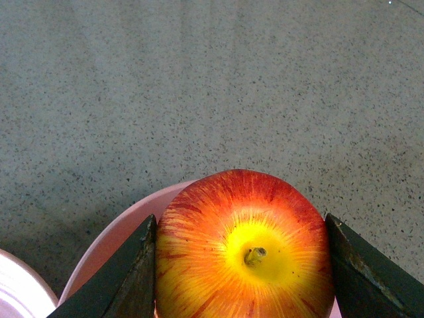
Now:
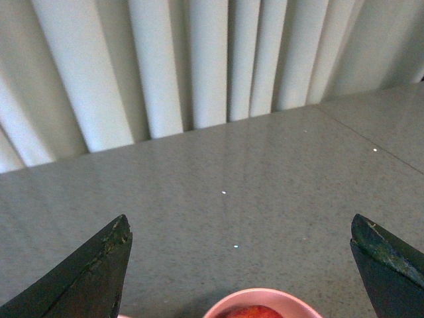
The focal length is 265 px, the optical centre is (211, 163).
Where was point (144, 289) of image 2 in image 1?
[28, 192]
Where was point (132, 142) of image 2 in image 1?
out of view
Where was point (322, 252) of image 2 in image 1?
[315, 131]
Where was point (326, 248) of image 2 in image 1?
[320, 125]
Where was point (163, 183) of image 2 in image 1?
[76, 39]
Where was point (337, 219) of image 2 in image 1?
[337, 88]
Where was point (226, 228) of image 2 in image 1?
[171, 100]
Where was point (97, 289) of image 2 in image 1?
on the gripper
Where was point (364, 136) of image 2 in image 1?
out of view
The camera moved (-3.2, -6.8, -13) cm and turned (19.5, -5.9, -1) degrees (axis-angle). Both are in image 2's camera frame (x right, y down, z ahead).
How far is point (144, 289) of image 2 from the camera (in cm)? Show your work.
Match in image 1: (28, 192)
Lens distortion: small
Without the rotation = (28, 192) rotated by (-19.5, 5.9, 1) degrees = (50, 282)
Parallax in x = 50 − 144 = -94 px
Pixels from centre = 50 − 211 = -161 px
Depth = (focal length × move right − pixels from centre × move ahead) / parallax = (265 × (-3.2) − (-161) × (-13)) / (-94) = (-848 − 2093) / (-94) = -2941 / (-94) = 31.3 cm
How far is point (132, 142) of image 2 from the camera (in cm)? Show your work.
Match in image 1: out of view, so can't triangulate
Estimated depth ≈ 55.9 cm
